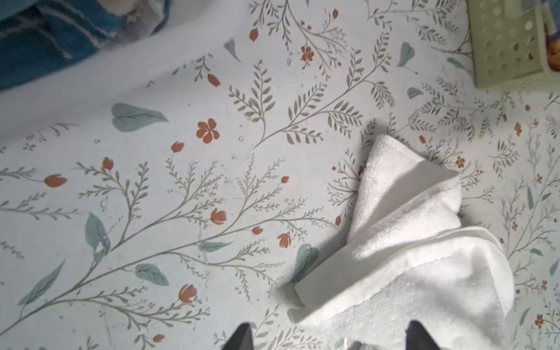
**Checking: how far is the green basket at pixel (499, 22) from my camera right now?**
29.1 cm

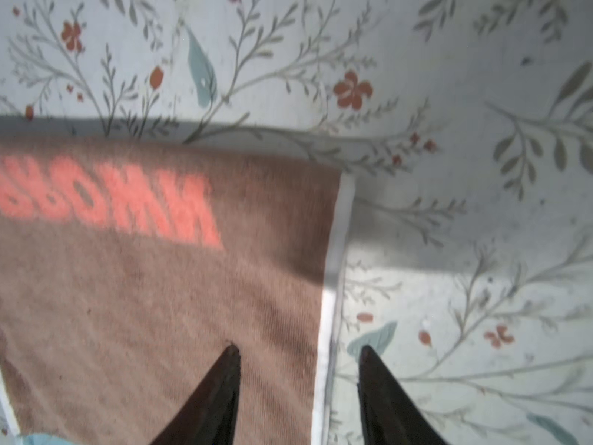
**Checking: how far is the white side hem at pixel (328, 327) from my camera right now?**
13.2 cm

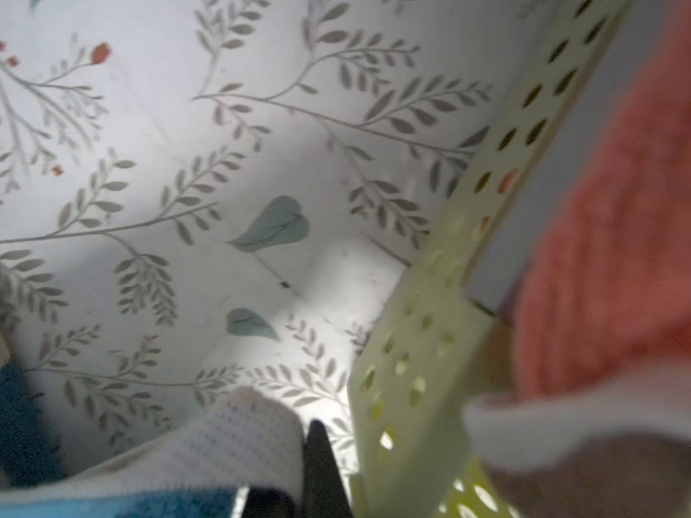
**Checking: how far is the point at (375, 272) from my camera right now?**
15.0 cm

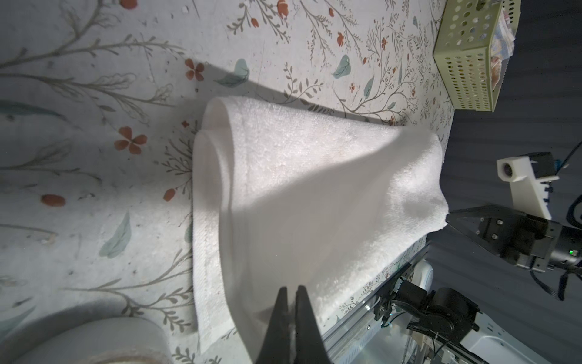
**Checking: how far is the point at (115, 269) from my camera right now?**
12.1 cm

